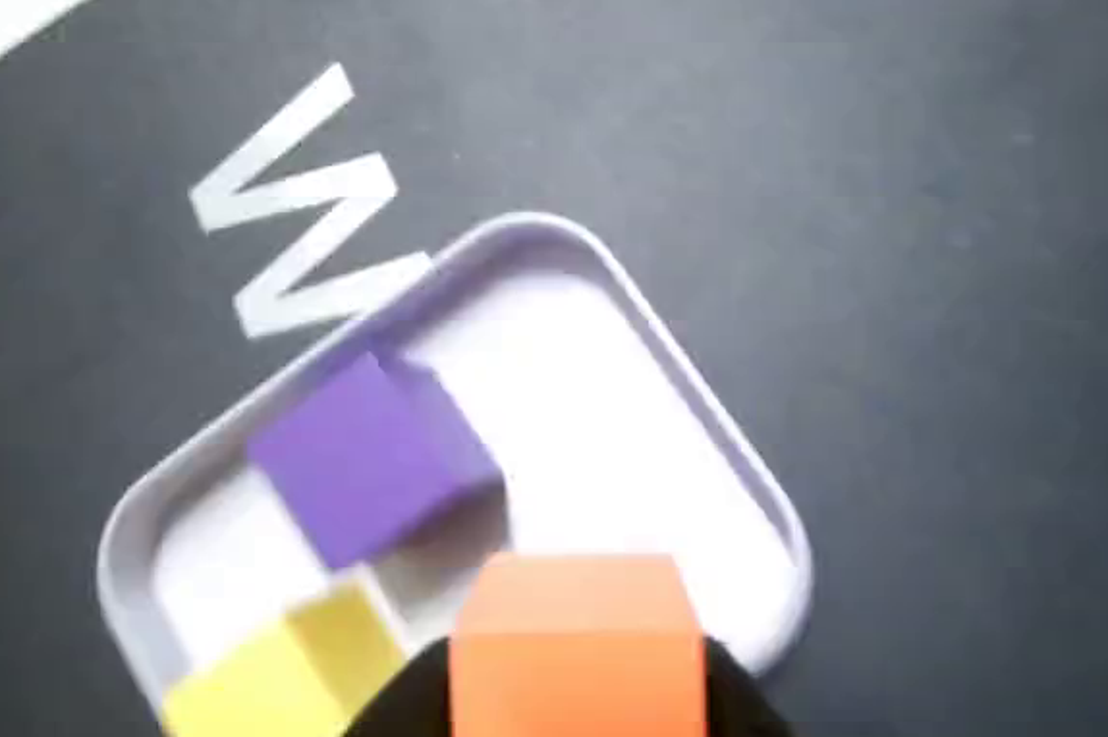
Estimate how far from the lens the yellow block @ (253, 720) is. Reply in plain English. The camera is separated from the yellow block @ (253, 720) by 11.6 centimeters.
Which one is farther, camera-wise: the orange block @ (576, 651) or the purple block @ (377, 450)? Reply in plain English. For the orange block @ (576, 651) versus the purple block @ (377, 450), the deeper object is the purple block.
How far do you reckon the yellow block @ (253, 720) is from the orange block @ (576, 651)? Reply in plain English. Measured point to point, the yellow block @ (253, 720) and the orange block @ (576, 651) are 7.1 centimeters apart.
How wide must the gripper open to fit around the purple block @ (377, 450)? Reply in plain English. The real width of the purple block @ (377, 450) is roughly 3.5 centimeters.
